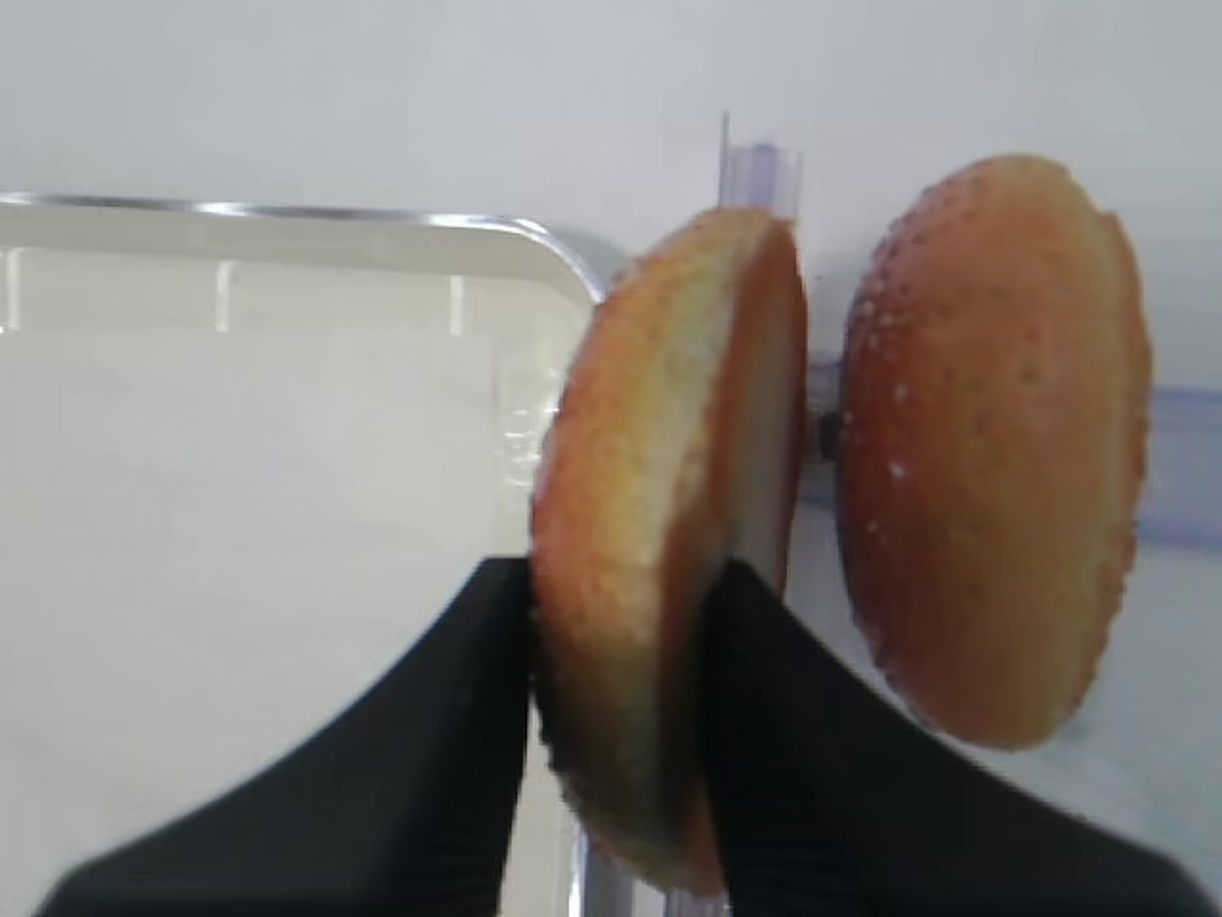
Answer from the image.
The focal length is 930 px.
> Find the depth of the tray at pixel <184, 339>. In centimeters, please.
24.6
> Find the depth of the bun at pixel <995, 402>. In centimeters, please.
12.0
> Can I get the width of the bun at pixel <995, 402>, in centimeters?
4.4
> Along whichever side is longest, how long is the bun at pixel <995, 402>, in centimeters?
8.7
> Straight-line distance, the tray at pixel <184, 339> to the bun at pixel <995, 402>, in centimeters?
20.6
